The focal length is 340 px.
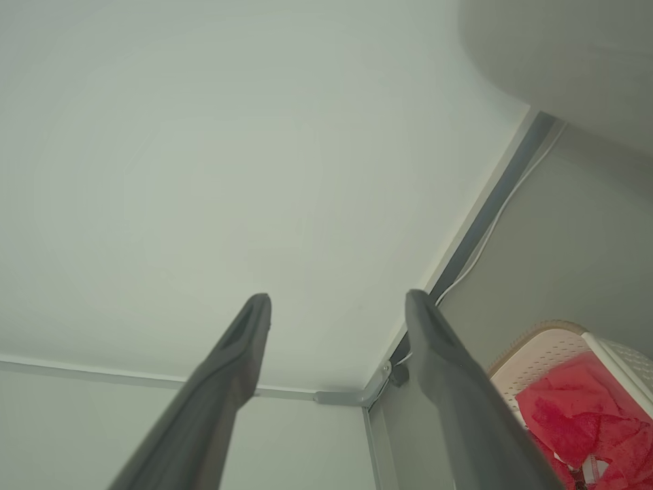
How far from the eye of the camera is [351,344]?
1003mm

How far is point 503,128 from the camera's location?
2.308 feet

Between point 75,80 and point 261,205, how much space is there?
1.213 feet

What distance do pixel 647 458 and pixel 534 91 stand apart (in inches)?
16.62

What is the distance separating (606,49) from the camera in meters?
0.22

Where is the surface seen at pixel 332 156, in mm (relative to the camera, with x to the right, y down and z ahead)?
(8, -179, 689)

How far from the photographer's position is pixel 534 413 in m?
0.42

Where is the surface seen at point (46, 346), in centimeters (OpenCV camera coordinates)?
(-74.4, 26.7, 85.9)

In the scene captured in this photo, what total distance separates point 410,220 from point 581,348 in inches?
17.11

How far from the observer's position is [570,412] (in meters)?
0.40

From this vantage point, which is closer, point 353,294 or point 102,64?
point 102,64

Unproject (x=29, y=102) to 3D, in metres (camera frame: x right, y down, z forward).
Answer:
(-0.506, -0.242, 0.574)

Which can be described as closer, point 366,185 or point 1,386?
point 366,185

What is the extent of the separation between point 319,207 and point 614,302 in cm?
55.2

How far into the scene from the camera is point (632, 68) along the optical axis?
201 mm

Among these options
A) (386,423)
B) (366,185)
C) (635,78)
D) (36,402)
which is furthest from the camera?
(386,423)

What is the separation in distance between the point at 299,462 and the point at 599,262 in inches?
33.73

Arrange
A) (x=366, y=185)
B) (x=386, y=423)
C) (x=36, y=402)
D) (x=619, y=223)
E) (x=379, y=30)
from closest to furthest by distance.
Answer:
(x=619, y=223) → (x=379, y=30) → (x=366, y=185) → (x=36, y=402) → (x=386, y=423)

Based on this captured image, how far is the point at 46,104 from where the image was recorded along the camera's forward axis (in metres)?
0.58

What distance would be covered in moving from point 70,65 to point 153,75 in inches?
5.06

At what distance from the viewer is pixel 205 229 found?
2.426ft

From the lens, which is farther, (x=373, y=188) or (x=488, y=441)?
(x=373, y=188)

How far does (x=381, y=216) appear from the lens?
2.552 feet
